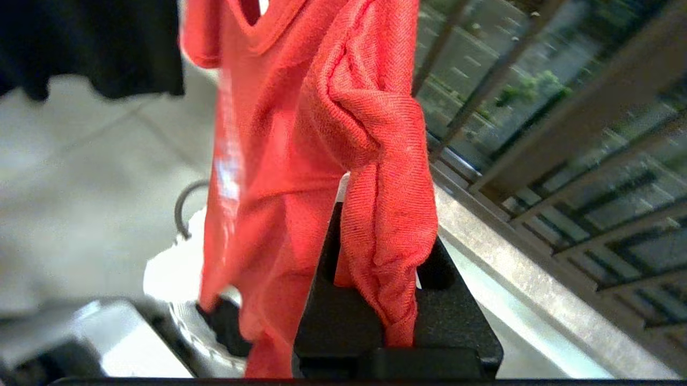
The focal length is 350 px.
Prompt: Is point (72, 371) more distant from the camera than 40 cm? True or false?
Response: true

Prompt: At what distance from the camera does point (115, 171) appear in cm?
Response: 97.4 cm

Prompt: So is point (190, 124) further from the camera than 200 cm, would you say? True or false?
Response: false

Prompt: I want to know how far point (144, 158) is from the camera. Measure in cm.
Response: 100.3 cm

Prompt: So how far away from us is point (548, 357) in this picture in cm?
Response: 93.1 cm

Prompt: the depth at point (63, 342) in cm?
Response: 60.6 cm

